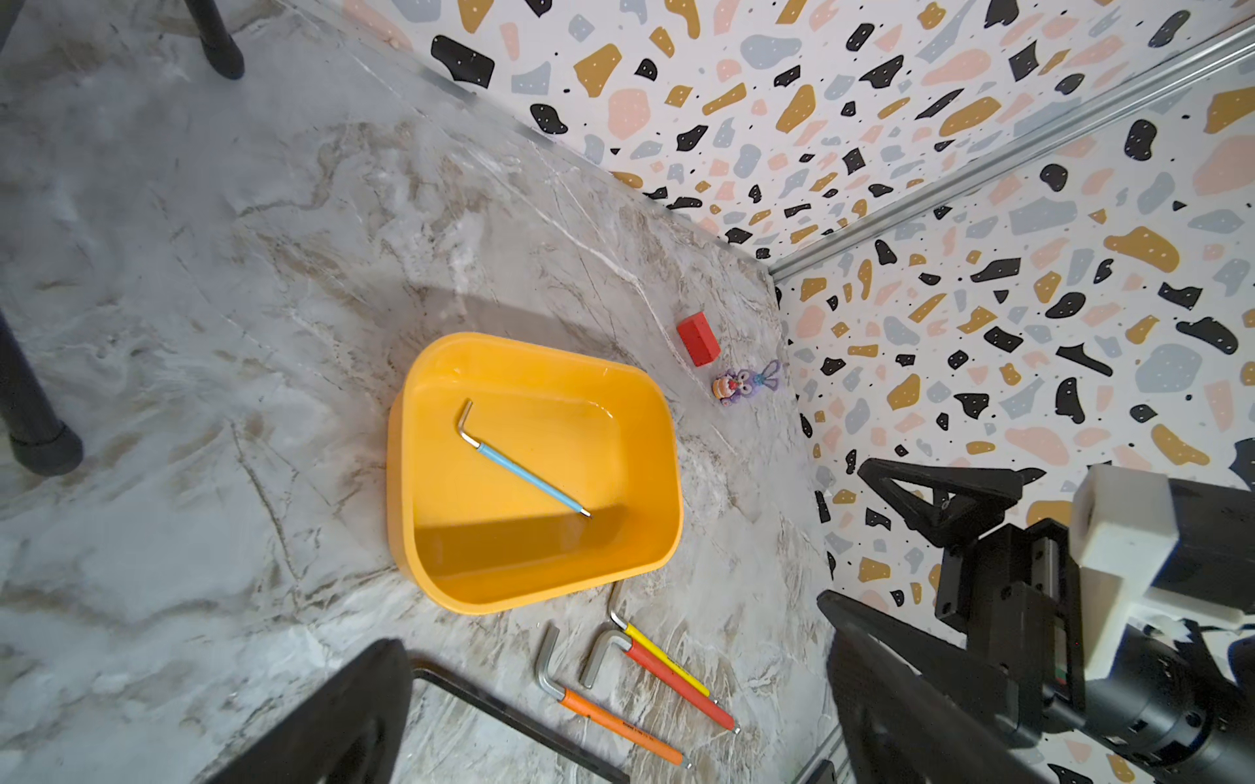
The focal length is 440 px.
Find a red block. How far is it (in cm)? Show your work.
Position in the image: (695, 328)
Endpoints: (688, 317), (710, 362)
Span in pixels = √((710 − 688)² + (362 − 317)²) = 50 px
Physical span ≈ 6.0 cm
Depth = focal length × physical span / span in pixels = 440 × 6.0 / 50 = 52.8 cm
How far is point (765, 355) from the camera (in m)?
0.73
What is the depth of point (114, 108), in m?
0.23
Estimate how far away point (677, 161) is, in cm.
57.1
